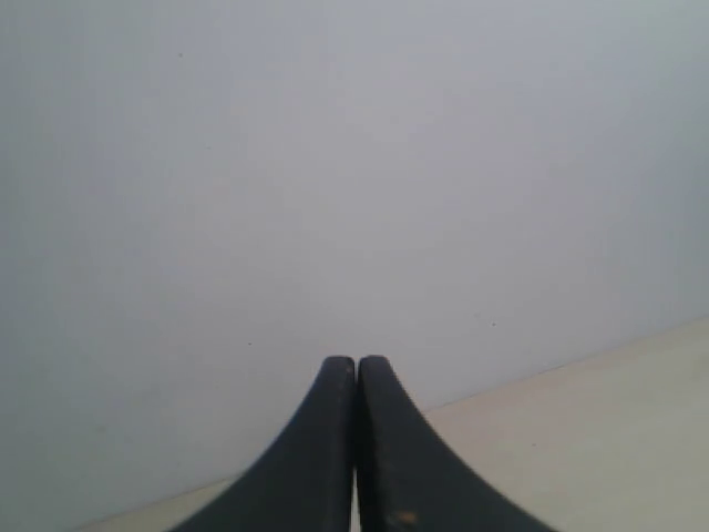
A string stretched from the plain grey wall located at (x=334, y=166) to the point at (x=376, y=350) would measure 9.0 inches.
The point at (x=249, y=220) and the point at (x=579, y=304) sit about 15.5 inches from each other.
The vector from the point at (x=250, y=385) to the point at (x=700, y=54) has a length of 24.3 inches.
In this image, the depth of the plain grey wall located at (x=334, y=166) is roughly 23.6 inches.
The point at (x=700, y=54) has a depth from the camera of 22.3 inches.
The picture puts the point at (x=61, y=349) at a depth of 26.2 inches.
